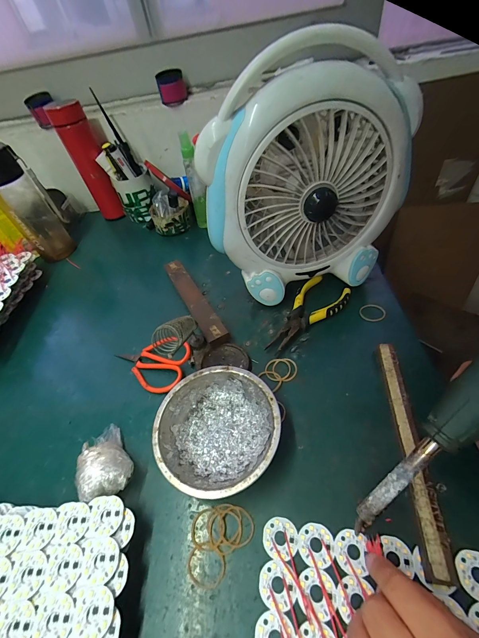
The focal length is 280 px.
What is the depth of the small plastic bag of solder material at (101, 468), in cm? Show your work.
Opposite edges: (110, 424), (110, 495)
Real size ≈ 7.5 cm
Size in pixels = 495 − 424 = 71 px
Depth = focal length × real size ÷ size in pixels = 280 × 7.5 ÷ 71 = 29.6 cm
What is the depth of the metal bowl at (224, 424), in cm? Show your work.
Opposite edges: (216, 366), (216, 499)
Real size ≈ 14.1 cm
Size in pixels = 499 − 366 = 133 px
Depth = focal length × real size ÷ size in pixels = 280 × 14.1 ÷ 133 = 29.7 cm
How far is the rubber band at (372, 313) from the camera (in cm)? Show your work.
Opposite edges: (358, 313), (386, 313)
Real size ≈ 3.9 cm
Size in pixels = 386 − 358 = 28 px
Depth = focal length × real size ÷ size in pixels = 280 × 3.9 ÷ 28 = 39.0 cm
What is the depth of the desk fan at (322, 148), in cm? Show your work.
Opposite edges: (281, 37), (281, 302)
Real size ≈ 32.7 cm
Size in pixels = 302 − 37 = 265 px
Depth = focal length × real size ÷ size in pixels = 280 × 32.7 ÷ 265 = 34.6 cm
